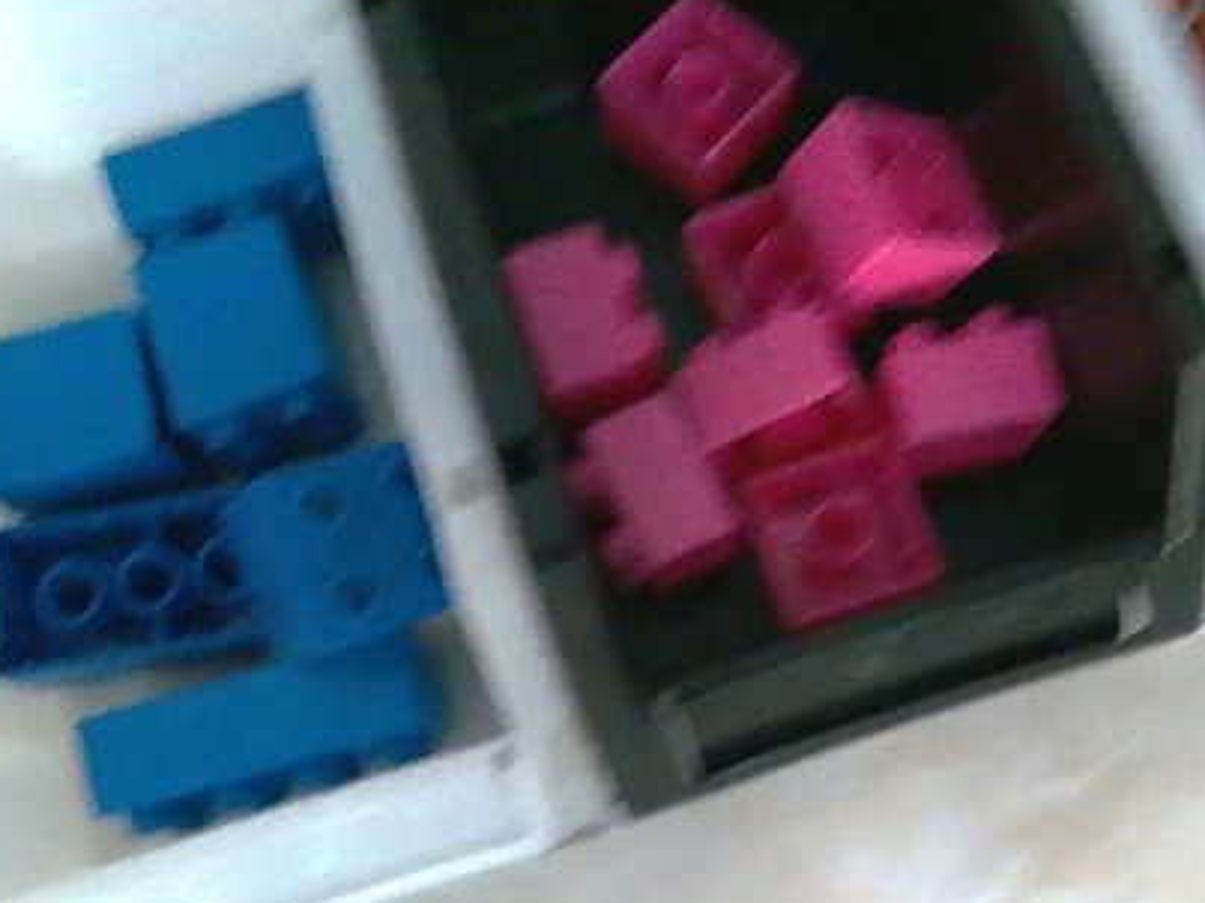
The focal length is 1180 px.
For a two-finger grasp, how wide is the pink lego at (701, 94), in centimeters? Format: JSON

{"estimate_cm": 3.9}

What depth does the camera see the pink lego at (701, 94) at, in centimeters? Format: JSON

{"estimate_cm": 25.9}

